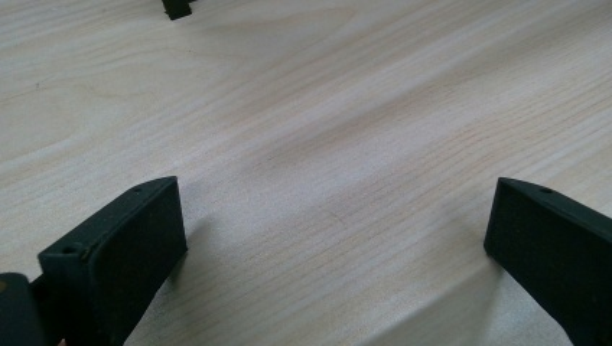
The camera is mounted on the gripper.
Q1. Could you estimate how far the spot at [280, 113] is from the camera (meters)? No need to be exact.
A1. Its depth is about 0.12m.

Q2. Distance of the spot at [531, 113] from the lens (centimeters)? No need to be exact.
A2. Around 12cm.

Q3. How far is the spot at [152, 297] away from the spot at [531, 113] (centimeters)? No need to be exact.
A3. Best guess: 14cm.

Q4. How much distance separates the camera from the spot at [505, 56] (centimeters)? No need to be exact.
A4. The camera is 13cm from the spot at [505, 56].

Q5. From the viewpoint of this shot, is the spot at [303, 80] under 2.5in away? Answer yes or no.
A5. No.

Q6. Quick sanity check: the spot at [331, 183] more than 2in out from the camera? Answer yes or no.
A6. Yes.

